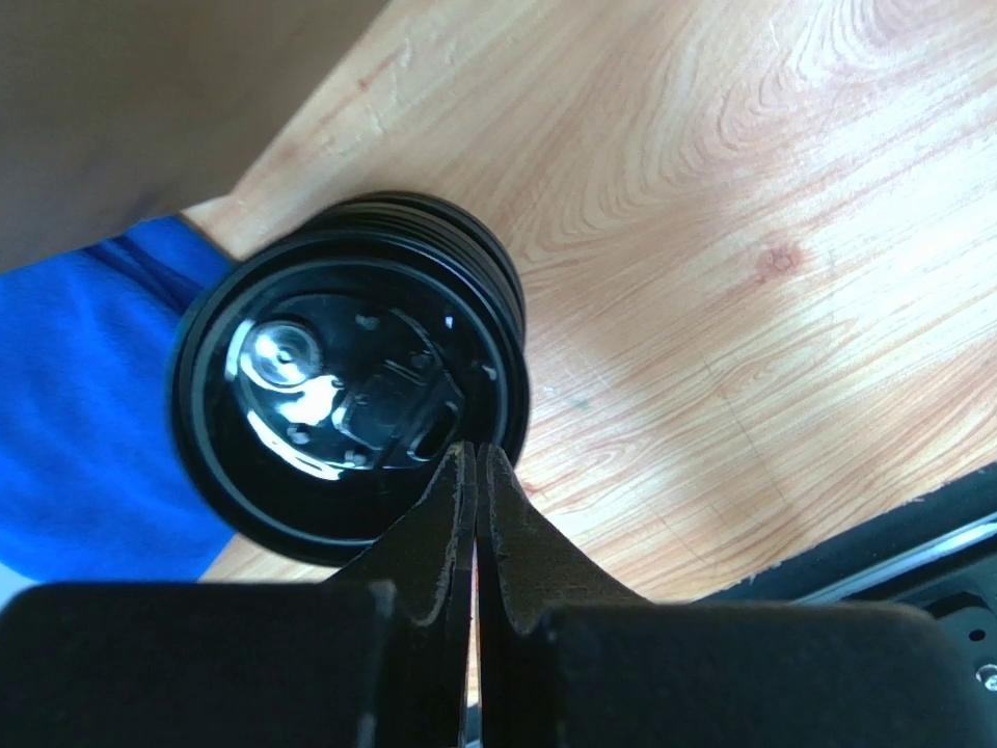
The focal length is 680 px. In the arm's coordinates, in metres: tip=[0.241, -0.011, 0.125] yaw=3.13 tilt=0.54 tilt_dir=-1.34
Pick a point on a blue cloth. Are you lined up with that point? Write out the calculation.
Blue cloth: pixel (2, 411)
Where the gripper would land: (491, 424)
Offset right in the image ~ -0.197 m
Offset up in the image ~ -0.033 m
Image right, in the arm's axes = (cos(yaw), sin(yaw)) = (cos(3.13), sin(3.13)) = (-1.000, 0.012)
Image up, in the arm's axes = (-sin(yaw), cos(yaw)) = (-0.012, -1.000)
Move = offset right * image right + offset up * image up = -0.197 * (-1.000, 0.012) + (-0.033) * (-0.012, -1.000) = (0.197, 0.031) m
Target = tip + move = (0.241, -0.011) + (0.197, 0.031) = (0.438, 0.020) m
Distance to move = sqrt(0.197**2 + 0.031**2) = 0.199 m
Lined up (within 0.02 m)? 0.199 >= 0.02, so no
